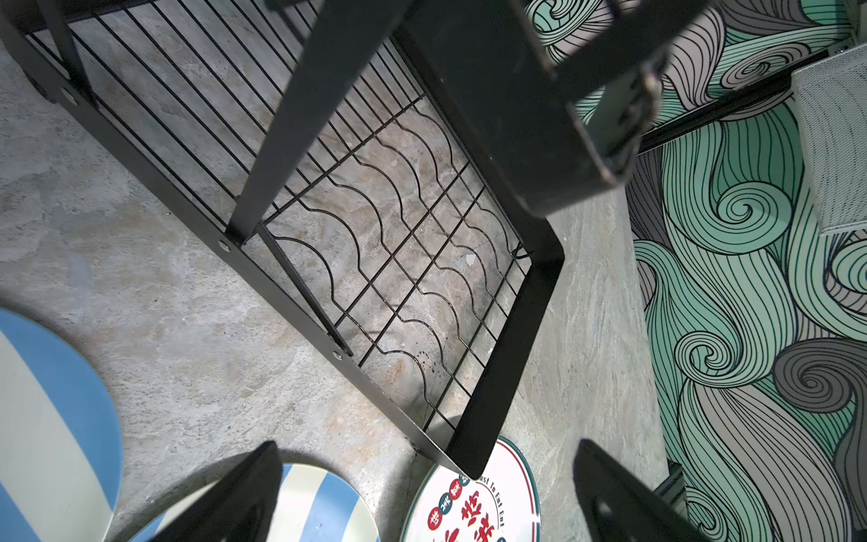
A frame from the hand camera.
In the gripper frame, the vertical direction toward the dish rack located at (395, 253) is down.
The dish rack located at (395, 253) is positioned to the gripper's left.
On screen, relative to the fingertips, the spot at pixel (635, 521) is lower.
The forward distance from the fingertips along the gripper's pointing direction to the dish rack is 20.9 cm.
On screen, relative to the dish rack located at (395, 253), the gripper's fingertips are lower.
